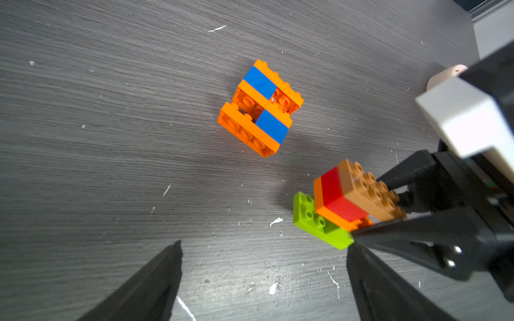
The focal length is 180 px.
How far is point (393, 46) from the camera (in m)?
0.340
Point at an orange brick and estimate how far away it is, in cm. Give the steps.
Pixel: (236, 122)
Edges: (221, 108), (276, 152)
Size in the image = √((276 − 221)² + (152 − 108)²) = 70 px
True size ≈ 6.2 cm
Distance from the camera = focal length × true size / size in the image = 180 × 6.2 / 70 = 15.9 cm
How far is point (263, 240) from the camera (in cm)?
18.6
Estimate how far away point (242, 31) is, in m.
0.218
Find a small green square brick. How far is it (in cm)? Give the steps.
Pixel: (313, 223)
Edges: (293, 202), (343, 248)
Size in the image = √((343 − 293)² + (248 − 202)²) = 68 px
True size ≈ 6.1 cm
Distance from the camera = focal length × true size / size in the image = 180 × 6.1 / 68 = 16.1 cm
